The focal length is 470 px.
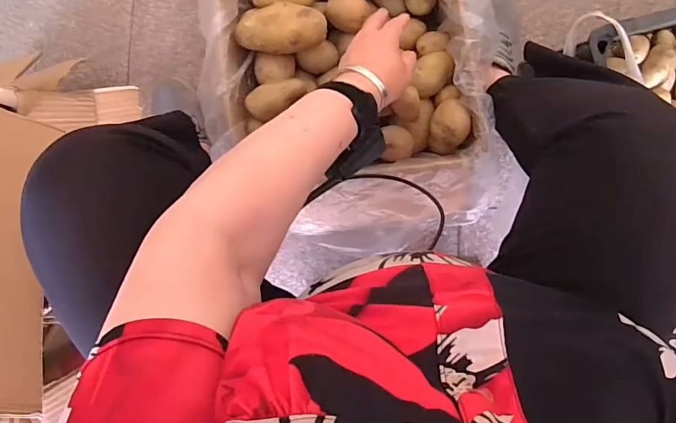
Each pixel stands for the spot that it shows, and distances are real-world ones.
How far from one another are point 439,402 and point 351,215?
0.45 meters

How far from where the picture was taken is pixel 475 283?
0.925 feet

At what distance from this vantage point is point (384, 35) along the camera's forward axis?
1.581 feet

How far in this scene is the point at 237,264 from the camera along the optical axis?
1.009 feet

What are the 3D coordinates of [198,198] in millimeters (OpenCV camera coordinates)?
(-92, -7, 302)

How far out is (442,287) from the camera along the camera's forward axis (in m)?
0.28

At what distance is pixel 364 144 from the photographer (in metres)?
0.47

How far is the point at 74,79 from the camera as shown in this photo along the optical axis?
785 millimetres

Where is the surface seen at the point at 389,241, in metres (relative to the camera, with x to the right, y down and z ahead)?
(0.074, 0.043, 0.672)

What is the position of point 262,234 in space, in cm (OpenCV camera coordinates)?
(-5.4, 1.7, 33.3)

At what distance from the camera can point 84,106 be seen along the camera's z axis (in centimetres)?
59.4

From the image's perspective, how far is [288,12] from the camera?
54.7cm

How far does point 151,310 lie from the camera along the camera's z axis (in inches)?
9.47
